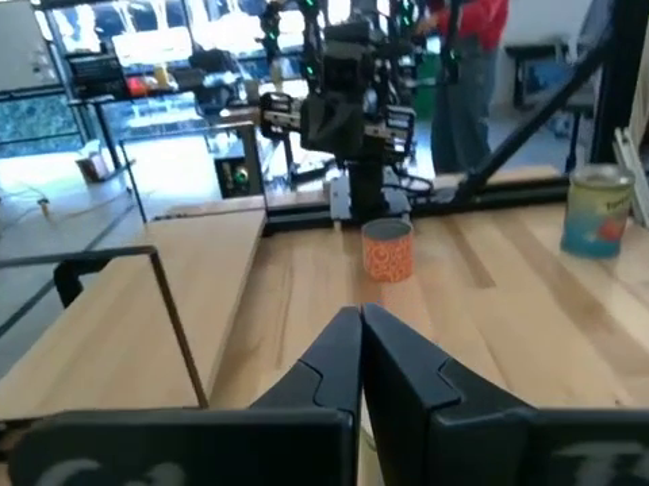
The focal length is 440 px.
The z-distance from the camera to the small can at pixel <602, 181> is 50.3 cm.
